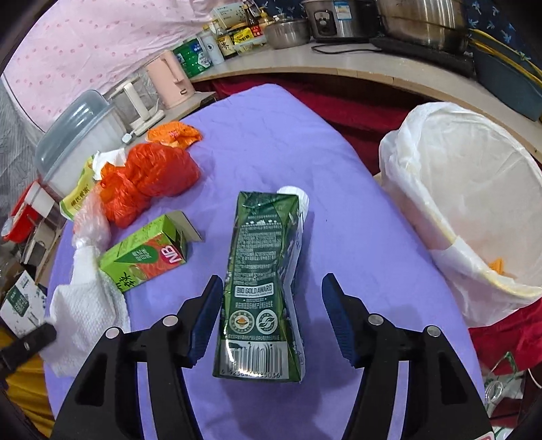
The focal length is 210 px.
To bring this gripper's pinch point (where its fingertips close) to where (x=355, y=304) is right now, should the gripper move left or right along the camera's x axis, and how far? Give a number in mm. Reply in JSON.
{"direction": "right", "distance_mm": 36}

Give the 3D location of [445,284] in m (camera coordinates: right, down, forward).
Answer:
(0.134, 0.044, 0.117)

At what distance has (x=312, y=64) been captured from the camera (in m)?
0.349

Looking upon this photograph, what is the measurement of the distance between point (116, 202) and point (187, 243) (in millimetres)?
138

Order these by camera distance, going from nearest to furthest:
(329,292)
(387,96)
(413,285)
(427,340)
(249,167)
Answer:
(427,340), (329,292), (413,285), (249,167), (387,96)

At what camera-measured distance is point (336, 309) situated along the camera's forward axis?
9.1cm

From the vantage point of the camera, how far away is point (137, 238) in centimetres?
17.0

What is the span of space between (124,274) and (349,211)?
8.99 inches

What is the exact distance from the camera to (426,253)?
0.443 ft

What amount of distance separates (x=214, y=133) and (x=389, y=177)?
0.922 ft

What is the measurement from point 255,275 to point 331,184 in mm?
128

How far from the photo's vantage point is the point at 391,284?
0.433ft

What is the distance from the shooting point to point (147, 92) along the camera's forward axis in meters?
0.683

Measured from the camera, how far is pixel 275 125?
0.939 ft

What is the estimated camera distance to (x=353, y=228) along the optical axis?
0.541 feet

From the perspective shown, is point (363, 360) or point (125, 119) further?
point (125, 119)

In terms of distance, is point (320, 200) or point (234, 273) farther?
point (320, 200)

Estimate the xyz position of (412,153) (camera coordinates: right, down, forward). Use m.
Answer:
(0.125, -0.067, 0.150)

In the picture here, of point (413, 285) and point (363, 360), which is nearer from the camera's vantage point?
point (363, 360)

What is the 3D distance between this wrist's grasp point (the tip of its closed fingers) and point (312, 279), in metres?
0.036

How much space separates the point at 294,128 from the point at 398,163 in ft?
0.539

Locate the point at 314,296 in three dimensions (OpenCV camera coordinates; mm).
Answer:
(30, 49, 144)

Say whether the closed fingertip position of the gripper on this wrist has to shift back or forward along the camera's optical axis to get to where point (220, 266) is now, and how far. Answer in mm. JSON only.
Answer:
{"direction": "forward", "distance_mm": 48}

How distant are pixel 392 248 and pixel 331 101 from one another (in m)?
0.457

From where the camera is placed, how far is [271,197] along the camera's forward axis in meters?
0.141

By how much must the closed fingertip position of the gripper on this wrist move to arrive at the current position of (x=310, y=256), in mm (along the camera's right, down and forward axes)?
(28, -14, 32)

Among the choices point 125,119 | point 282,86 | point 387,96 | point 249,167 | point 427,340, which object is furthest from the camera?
point 125,119
